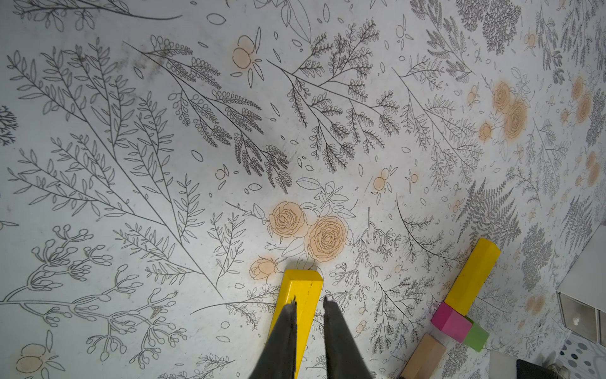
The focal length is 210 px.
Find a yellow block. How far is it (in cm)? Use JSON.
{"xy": [476, 270], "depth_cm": 26.2}
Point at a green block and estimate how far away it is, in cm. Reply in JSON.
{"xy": [476, 337], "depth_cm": 29.8}
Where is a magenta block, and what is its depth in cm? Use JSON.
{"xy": [449, 320], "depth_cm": 26.1}
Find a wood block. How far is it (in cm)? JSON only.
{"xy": [421, 365], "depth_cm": 25.9}
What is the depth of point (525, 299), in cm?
37.4
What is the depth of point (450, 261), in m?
0.260
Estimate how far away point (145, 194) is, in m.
0.124
